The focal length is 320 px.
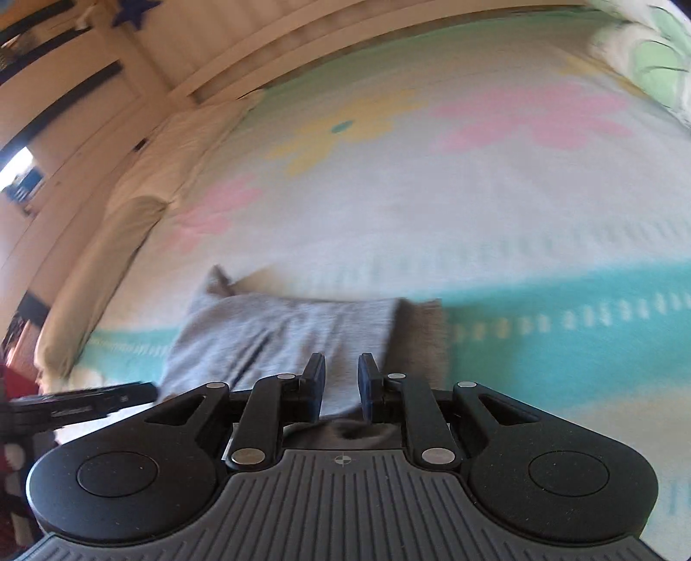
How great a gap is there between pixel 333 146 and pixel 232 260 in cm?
27.8

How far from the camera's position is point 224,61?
104.9 centimetres

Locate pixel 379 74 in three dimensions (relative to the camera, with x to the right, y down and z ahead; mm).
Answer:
(92, -587, 726)

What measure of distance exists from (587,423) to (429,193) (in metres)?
0.304

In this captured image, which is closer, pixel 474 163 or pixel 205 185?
pixel 474 163

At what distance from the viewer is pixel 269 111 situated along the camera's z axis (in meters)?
0.942

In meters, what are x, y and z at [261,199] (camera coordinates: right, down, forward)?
(-0.153, -0.171, 0.565)

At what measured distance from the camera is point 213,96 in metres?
1.201

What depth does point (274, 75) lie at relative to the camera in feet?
3.624

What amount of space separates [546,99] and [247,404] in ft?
1.915

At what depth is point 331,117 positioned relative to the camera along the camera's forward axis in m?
0.655

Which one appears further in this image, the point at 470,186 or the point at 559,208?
the point at 470,186

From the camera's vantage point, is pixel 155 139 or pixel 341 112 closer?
pixel 341 112

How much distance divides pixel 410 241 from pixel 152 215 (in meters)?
0.813

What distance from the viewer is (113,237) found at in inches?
28.23

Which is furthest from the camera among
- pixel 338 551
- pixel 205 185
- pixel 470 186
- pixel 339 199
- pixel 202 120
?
pixel 202 120

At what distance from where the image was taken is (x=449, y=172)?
15.01 inches

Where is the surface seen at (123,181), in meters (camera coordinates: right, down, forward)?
(-0.827, -0.416, 0.952)

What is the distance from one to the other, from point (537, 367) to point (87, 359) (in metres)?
0.850

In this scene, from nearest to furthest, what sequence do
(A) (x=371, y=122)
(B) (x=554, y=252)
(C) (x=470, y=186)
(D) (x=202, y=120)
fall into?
(B) (x=554, y=252), (C) (x=470, y=186), (A) (x=371, y=122), (D) (x=202, y=120)

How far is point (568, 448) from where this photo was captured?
0.053m

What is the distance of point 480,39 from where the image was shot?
650 millimetres

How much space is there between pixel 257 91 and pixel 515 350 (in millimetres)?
1415
